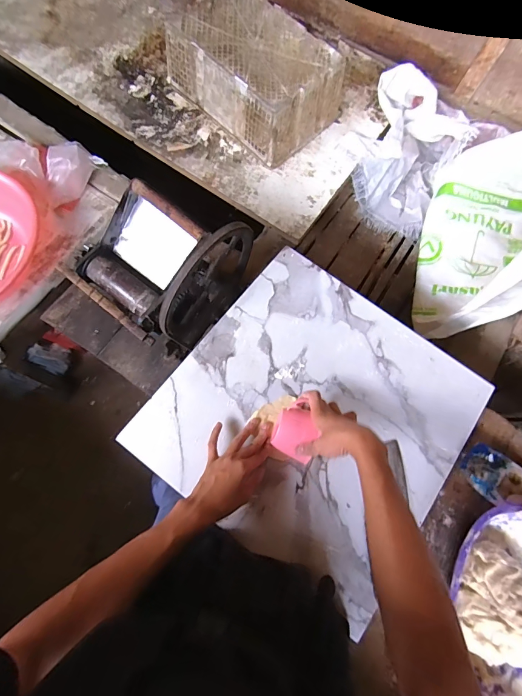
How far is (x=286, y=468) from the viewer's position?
603 millimetres

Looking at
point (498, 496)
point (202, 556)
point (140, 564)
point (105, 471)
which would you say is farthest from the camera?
point (105, 471)

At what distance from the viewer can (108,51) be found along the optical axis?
3.864 ft

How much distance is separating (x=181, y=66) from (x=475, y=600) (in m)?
1.438

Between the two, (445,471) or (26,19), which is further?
(26,19)

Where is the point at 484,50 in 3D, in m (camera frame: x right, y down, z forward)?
(0.712, -0.946, 1.122)

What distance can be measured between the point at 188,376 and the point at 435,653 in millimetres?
494

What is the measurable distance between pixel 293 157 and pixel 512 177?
66.5 cm

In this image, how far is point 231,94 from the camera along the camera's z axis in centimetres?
100.0

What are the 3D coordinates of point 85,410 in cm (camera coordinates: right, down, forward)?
(-69.0, 24.9, 142.0)

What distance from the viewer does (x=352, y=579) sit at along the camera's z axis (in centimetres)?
55.8

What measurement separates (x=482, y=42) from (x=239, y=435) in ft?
4.668

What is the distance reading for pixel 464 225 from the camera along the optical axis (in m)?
1.037

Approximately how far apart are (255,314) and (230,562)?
41.6 centimetres

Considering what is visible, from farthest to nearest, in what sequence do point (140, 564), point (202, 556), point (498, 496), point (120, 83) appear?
1. point (120, 83)
2. point (498, 496)
3. point (202, 556)
4. point (140, 564)

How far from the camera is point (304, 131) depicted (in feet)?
3.552

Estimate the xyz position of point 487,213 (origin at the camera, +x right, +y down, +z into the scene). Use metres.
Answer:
(0.673, -0.400, 1.044)

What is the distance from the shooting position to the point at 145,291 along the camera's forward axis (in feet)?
2.248

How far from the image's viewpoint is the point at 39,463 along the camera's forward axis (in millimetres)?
1361

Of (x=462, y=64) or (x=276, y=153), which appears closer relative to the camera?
(x=276, y=153)

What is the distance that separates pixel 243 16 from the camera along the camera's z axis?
104.9 centimetres

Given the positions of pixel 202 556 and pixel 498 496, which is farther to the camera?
pixel 498 496

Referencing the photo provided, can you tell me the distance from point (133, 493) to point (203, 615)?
105.9 cm
